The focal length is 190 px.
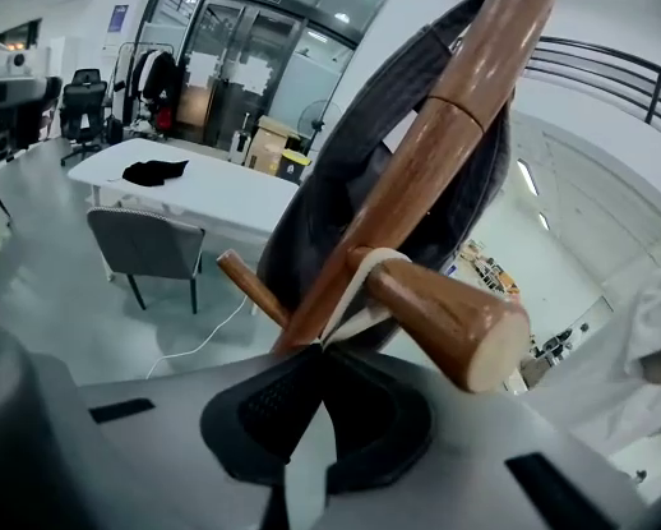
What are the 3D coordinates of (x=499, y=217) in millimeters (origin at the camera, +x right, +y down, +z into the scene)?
(5752, -1513, 5229)

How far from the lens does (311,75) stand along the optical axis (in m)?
2.326

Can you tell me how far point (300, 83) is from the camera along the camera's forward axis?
7.840 feet

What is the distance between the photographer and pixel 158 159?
0.751 metres

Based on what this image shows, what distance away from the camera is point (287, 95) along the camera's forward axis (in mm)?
2488

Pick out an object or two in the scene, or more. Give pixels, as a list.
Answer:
- thick wooden peg [443, 310]
- pole [468, 90]
- dark bag [458, 196]

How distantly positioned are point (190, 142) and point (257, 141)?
1468 mm

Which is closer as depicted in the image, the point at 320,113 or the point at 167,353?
the point at 167,353

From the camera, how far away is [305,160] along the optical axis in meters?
2.670

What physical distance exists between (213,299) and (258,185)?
790mm

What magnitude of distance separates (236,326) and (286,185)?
956 mm

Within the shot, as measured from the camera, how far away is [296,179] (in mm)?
2770

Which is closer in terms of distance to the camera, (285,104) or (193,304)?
(193,304)

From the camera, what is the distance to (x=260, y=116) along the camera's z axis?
2.482 m

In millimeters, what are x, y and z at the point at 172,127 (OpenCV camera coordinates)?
(-2819, -2424, 2348)

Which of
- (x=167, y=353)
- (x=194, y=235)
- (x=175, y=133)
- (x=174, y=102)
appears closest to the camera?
(x=194, y=235)

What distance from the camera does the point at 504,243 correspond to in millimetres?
5211

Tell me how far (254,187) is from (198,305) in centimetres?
82.1
